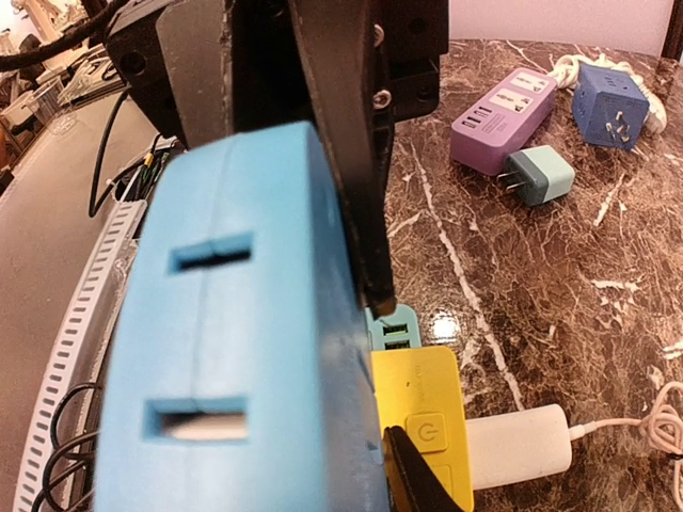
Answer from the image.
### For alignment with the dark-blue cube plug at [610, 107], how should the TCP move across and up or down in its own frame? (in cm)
You'd move 25.0 centimetres right and 10.4 centimetres up.

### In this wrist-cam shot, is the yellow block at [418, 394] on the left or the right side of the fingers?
For the yellow block at [418, 394], it's right.

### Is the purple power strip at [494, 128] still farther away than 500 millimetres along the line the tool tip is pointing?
no

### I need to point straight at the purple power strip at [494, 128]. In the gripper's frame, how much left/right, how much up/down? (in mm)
It's 132 millimetres right and 67 millimetres up in the gripper's frame.

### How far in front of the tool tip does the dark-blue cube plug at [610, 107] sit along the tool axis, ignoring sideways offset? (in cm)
The dark-blue cube plug at [610, 107]: 21.7 centimetres.

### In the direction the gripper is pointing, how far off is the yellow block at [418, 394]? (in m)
Still 0.017 metres.

